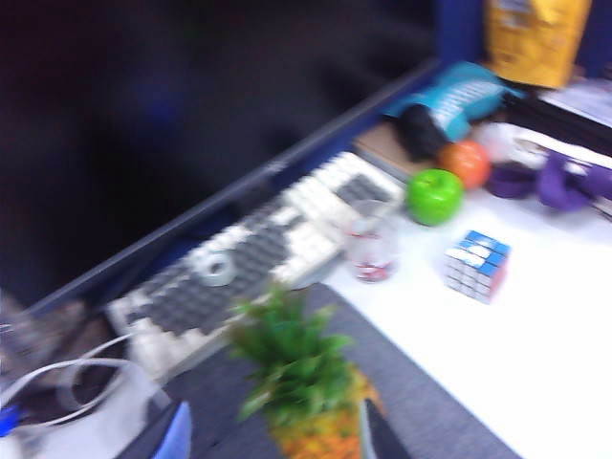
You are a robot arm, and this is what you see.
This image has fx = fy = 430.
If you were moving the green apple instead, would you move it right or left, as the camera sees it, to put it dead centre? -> Left
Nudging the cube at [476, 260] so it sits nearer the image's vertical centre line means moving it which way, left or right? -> Left
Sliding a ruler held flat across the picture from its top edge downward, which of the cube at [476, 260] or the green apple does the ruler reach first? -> The green apple
